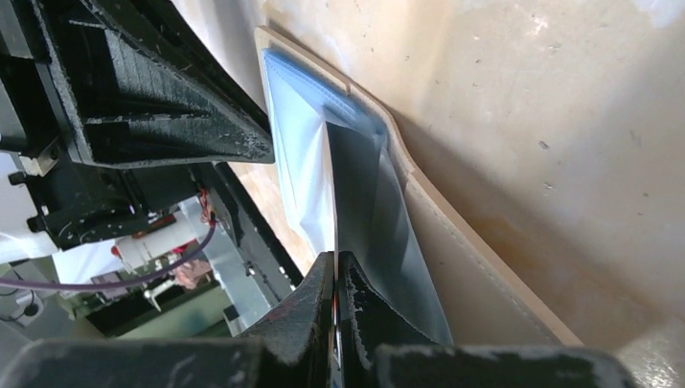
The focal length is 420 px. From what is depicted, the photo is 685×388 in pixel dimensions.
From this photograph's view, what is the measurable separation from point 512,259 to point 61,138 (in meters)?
0.18

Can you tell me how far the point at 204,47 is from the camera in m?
0.18

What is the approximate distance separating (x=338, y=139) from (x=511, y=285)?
0.228 ft

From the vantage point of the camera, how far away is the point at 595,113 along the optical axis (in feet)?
0.22

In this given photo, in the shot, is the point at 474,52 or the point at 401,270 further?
the point at 401,270

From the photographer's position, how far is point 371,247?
0.478 ft

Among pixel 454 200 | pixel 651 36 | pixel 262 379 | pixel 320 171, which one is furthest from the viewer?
pixel 320 171

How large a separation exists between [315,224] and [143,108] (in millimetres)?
89

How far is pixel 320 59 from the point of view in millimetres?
140

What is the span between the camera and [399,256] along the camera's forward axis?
0.439 ft

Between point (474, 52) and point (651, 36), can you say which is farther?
point (474, 52)

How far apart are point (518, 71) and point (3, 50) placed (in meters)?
0.17

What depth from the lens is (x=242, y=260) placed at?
17.80 inches

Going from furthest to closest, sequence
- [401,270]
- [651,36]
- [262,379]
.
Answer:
[401,270], [651,36], [262,379]

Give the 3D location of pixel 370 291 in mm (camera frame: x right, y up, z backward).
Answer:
(7, -25, -104)

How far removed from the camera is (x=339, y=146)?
0.14 metres

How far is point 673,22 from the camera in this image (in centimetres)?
5.4

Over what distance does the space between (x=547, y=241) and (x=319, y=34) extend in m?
0.09

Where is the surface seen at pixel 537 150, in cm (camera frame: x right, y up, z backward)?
(3.8, 0.8, -8.0)

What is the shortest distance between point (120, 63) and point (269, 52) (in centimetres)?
6.0

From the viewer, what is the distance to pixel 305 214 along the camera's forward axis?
193mm

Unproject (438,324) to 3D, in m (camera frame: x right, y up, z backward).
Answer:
(0.030, -0.041, -0.129)

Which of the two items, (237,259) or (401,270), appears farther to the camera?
(237,259)
